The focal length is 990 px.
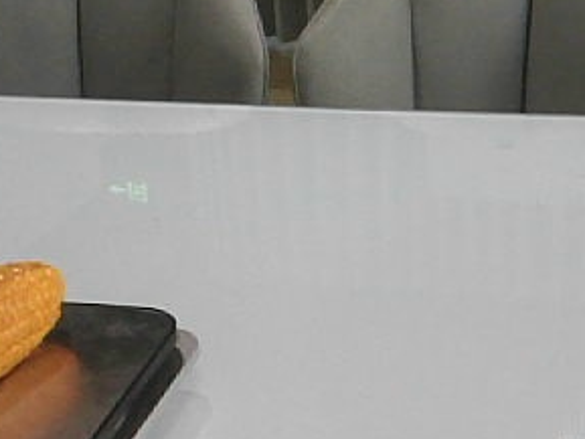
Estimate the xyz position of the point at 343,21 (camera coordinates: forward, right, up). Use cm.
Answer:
(110.1, 5.6, 21.4)

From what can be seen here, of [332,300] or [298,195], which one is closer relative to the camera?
[332,300]

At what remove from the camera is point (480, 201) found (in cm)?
67.8

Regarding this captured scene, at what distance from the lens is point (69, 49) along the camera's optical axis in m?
1.256

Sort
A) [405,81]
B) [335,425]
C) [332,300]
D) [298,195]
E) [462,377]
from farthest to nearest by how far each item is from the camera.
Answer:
[405,81], [298,195], [332,300], [462,377], [335,425]

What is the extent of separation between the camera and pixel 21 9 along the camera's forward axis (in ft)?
4.071

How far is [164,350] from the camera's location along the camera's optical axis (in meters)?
0.446

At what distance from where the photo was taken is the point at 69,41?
4.117ft

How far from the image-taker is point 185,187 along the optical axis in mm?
733

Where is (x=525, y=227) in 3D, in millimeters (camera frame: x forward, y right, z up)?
(631, 149, -5)

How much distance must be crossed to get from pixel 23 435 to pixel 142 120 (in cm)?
52.0

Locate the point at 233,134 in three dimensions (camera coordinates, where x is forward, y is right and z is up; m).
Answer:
(0.840, -0.047, 0.069)

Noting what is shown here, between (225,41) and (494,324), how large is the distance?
2.190 feet

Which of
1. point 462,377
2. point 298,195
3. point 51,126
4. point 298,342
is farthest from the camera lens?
point 51,126

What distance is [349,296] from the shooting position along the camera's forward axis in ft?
1.836

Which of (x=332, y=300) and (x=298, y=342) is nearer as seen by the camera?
(x=298, y=342)

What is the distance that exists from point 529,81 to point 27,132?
0.559 meters

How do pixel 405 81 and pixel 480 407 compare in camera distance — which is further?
pixel 405 81

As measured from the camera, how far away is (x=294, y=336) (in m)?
0.520

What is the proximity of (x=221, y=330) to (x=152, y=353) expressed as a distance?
0.095 metres

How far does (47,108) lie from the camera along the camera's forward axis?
92.5 centimetres

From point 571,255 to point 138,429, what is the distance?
299 millimetres

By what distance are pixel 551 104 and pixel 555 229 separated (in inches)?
20.64
